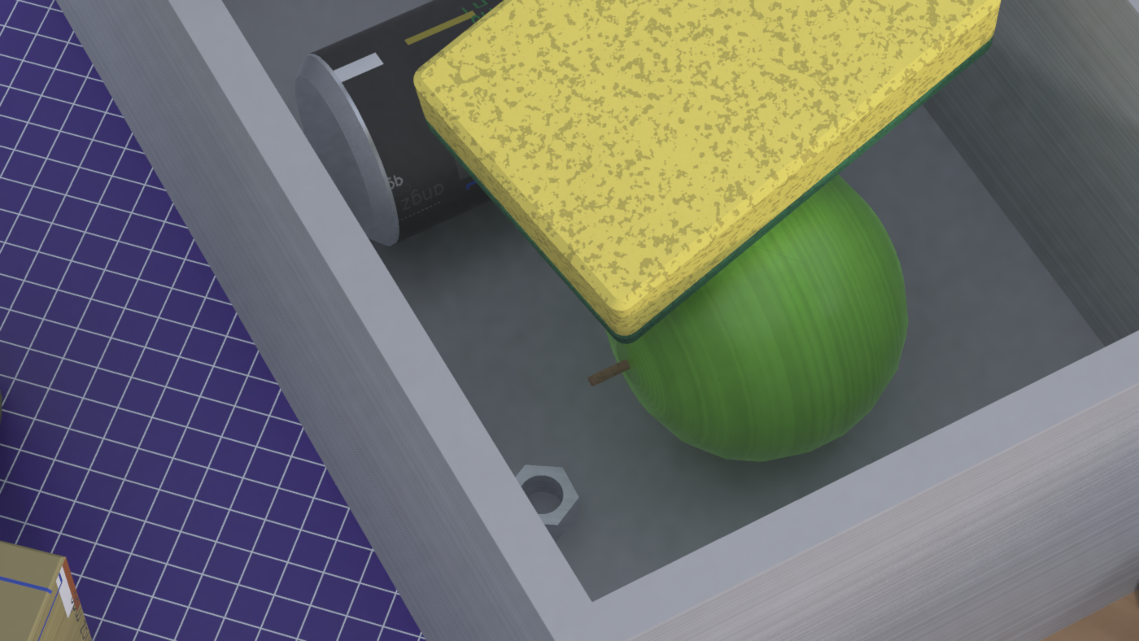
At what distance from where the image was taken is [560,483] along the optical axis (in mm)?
719

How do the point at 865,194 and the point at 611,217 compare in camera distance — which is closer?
the point at 611,217

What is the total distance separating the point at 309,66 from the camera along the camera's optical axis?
29.10 inches

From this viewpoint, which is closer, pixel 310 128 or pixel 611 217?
pixel 611 217

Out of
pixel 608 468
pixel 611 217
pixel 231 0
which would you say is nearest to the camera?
pixel 611 217

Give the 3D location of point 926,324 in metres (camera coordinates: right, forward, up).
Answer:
(0.092, 0.753, -0.001)

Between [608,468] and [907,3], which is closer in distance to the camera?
[907,3]

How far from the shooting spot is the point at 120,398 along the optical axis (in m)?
0.745

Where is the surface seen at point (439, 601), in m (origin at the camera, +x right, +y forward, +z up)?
(-0.030, 0.671, -0.064)

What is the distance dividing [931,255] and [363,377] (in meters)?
0.189

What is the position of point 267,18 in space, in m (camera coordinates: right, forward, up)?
(-0.083, 0.804, 0.083)

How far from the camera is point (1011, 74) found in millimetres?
732

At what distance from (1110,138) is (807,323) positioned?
0.291 feet

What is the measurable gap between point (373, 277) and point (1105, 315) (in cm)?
21.4

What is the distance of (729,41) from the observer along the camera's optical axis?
65.8cm

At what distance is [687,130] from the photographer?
25.68 inches

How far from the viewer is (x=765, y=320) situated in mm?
674

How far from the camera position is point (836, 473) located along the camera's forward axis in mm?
730

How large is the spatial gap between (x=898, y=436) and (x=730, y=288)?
3.34 inches

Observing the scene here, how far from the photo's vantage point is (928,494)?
0.598 m

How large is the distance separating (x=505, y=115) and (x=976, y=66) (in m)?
0.151

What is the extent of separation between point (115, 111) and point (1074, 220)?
0.257 metres

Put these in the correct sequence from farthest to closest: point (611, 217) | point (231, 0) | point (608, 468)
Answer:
point (231, 0) > point (608, 468) > point (611, 217)
